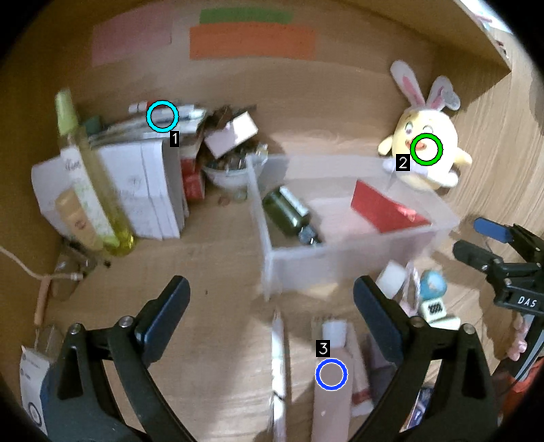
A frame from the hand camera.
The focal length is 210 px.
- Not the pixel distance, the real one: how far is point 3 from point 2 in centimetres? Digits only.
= 39.2
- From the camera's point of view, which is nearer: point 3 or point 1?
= point 3
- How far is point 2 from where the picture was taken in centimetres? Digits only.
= 29.9
